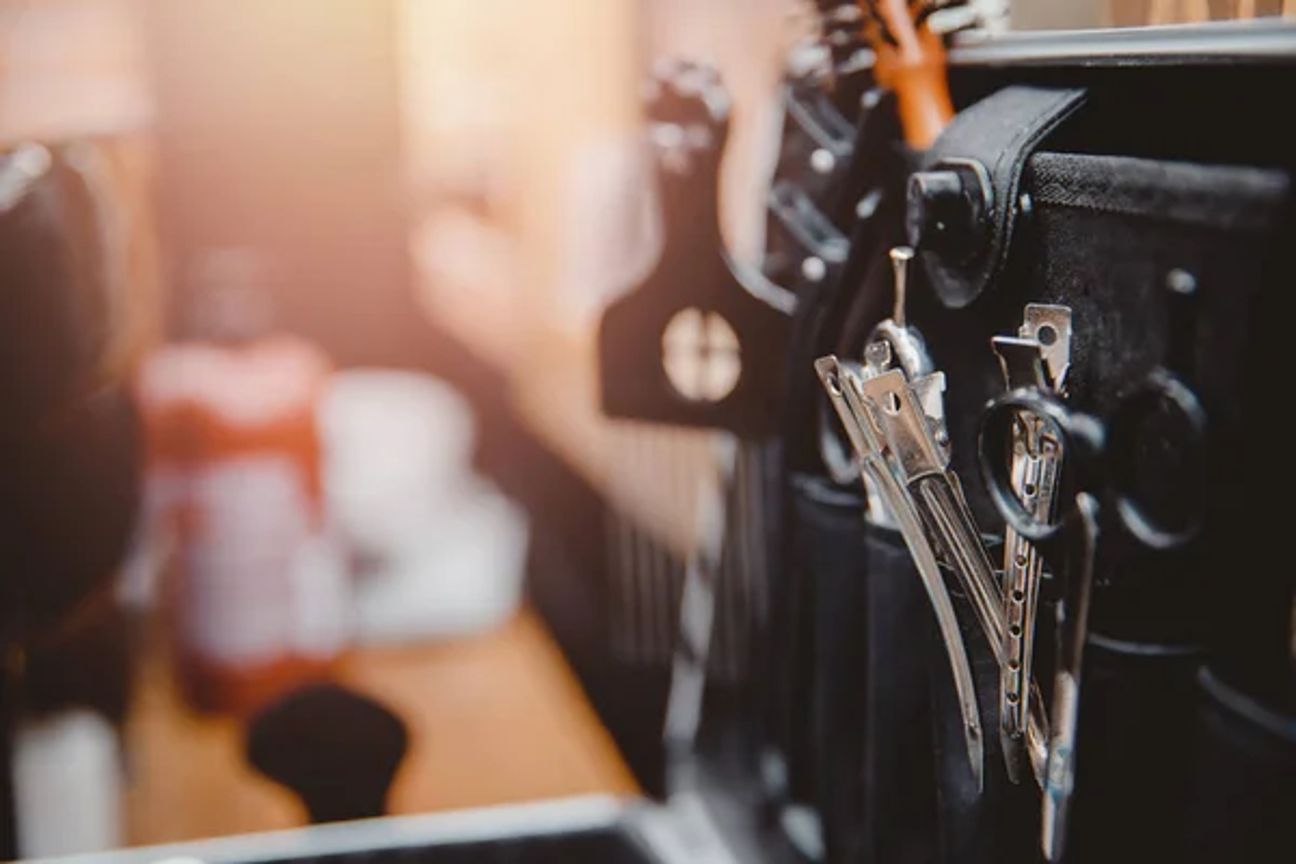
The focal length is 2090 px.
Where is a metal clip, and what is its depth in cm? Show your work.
Position in the image: (1040, 500)
Endpoints: (1009, 776), (1044, 305)
Apparent size = √((1044 − 1009)² + (776 − 305)²) = 472 px
Real size ≈ 9.6 cm
Distance = focal length × real size ÷ apparent size = 2090 × 9.6 ÷ 472 = 42.5 cm
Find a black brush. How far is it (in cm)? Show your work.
Position in the image: (329, 750)
Endpoints: (251, 720), (394, 776)
Apparent size = √((394 − 251)² + (776 − 720)²) = 154 px
Real size ≈ 4.8 cm
Distance = focal length × real size ÷ apparent size = 2090 × 4.8 ÷ 154 = 65.1 cm
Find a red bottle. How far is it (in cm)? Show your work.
Position in the image: (243, 504)
Endpoints: (221, 271), (260, 703)
Apparent size = √((260 − 221)² + (703 − 271)²) = 434 px
Real size ≈ 20.9 cm
Distance = focal length × real size ÷ apparent size = 2090 × 20.9 ÷ 434 = 100.6 cm
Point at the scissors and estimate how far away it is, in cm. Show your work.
Position in the image: (1100, 508)
Endpoints: (1044, 854), (1173, 271)
Apparent size = √((1173 − 1044)² + (854 − 271)²) = 597 px
Real size ≈ 11.5 cm
Distance = focal length × real size ÷ apparent size = 2090 × 11.5 ÷ 597 = 40.3 cm
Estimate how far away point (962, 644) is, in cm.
44.7
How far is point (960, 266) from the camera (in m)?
0.45
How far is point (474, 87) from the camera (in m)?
1.09
